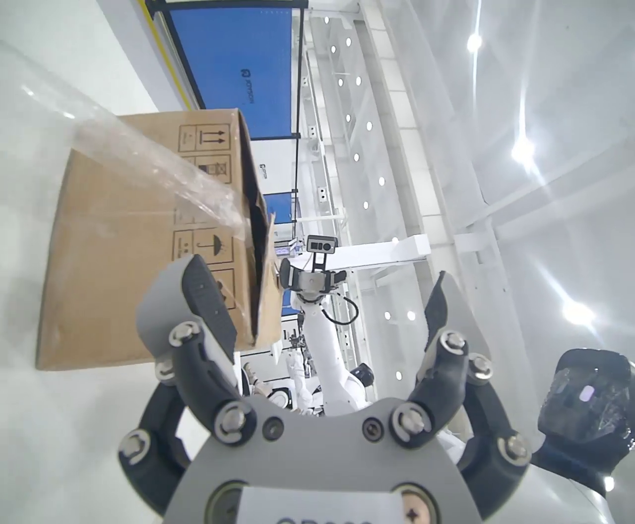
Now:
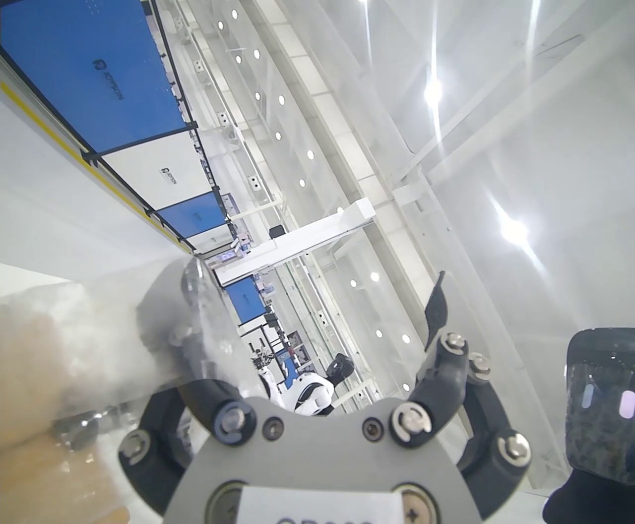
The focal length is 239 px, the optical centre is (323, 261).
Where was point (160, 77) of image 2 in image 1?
[286, 89]
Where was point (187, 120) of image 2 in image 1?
[294, 130]
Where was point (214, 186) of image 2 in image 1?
[294, 189]
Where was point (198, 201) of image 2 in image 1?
[276, 197]
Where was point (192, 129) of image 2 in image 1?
[295, 138]
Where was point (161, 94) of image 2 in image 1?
[282, 104]
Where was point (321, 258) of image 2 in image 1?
[363, 281]
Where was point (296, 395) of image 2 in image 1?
[316, 385]
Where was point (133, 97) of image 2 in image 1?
[260, 104]
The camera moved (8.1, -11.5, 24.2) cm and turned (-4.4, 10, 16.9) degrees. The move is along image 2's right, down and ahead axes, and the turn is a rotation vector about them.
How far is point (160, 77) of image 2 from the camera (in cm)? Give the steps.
In image 1: (286, 89)
Lens distortion: too large to triangulate
Depth by eye ≈ 189.5 cm
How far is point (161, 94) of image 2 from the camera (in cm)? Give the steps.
In image 1: (282, 104)
Lens distortion: too large to triangulate
Depth by eye ≈ 203.5 cm
